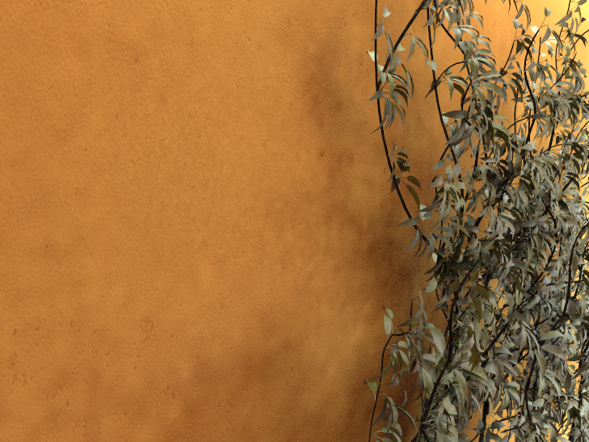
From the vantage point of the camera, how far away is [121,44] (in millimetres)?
1336

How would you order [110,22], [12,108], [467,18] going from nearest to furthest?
1. [12,108]
2. [110,22]
3. [467,18]

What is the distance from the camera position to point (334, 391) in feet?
6.57

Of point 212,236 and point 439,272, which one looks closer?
point 212,236

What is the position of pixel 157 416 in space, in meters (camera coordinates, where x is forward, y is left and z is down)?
(1.50, 0.28, 0.40)

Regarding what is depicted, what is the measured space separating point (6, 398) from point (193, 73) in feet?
2.31

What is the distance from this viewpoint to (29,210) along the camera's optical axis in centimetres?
123

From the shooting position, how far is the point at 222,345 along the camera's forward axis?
1.63m

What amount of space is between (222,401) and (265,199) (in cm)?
47

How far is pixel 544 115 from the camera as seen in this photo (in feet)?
6.91

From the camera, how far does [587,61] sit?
11.6 feet

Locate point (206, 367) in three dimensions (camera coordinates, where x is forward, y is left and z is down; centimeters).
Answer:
(160, 19, 32)

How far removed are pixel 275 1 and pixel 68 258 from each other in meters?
0.77

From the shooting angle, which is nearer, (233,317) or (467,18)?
(233,317)

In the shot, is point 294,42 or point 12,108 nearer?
point 12,108

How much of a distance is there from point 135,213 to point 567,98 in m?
1.58

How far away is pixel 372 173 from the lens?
2.05 m

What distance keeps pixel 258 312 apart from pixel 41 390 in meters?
0.57

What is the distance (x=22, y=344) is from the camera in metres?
1.24

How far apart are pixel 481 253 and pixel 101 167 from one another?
3.97ft

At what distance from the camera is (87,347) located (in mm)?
1345

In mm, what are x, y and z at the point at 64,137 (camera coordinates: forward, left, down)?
(1264, 399, -145)

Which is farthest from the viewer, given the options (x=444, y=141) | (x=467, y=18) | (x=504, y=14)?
(x=504, y=14)
